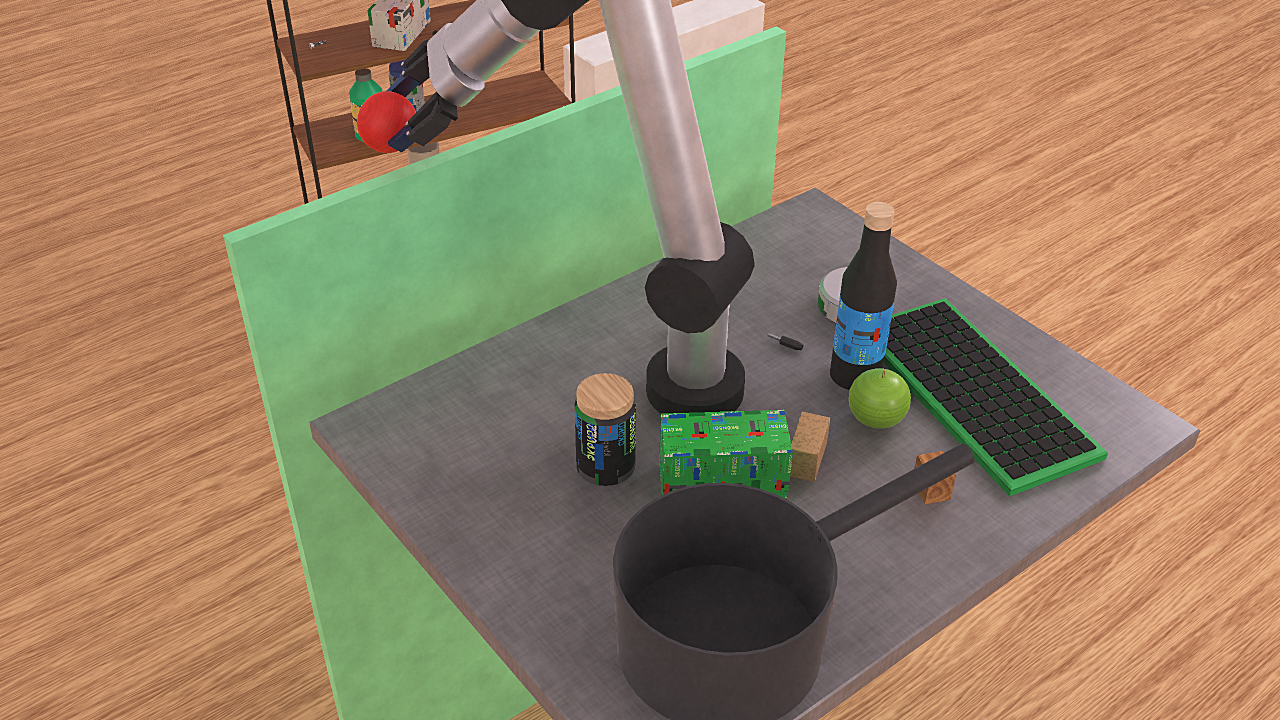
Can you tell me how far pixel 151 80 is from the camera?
12.927 feet

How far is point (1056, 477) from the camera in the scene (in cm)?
142.4

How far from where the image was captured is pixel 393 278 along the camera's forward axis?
5.187 ft

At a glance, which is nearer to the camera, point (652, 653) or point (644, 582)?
point (652, 653)

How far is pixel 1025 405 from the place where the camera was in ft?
4.892

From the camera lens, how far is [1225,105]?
387.7cm

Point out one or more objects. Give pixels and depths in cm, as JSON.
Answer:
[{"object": "jar", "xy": [605, 429], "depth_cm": 135.3}]

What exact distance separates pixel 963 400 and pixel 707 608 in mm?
415

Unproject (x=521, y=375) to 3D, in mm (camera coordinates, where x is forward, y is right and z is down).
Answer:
(1549, -138, 18)

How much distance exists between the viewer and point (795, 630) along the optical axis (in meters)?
1.267

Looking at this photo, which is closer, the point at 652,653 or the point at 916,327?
the point at 652,653

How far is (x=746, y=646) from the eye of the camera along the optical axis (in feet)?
4.107

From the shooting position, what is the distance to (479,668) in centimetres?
213.2

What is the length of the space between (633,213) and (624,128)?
0.451 ft

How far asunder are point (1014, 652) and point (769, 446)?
124.3 centimetres

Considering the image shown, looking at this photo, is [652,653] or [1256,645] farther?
[1256,645]

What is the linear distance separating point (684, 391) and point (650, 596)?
0.884 ft

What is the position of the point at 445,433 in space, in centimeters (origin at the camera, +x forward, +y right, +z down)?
(147.4, -21.6, 8.2)
